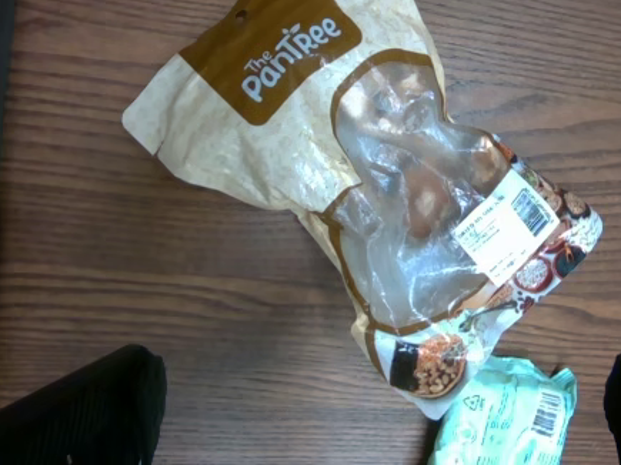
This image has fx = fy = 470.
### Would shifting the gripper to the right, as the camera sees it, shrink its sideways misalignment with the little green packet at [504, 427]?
Yes.

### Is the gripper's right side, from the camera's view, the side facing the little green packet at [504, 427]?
Yes.

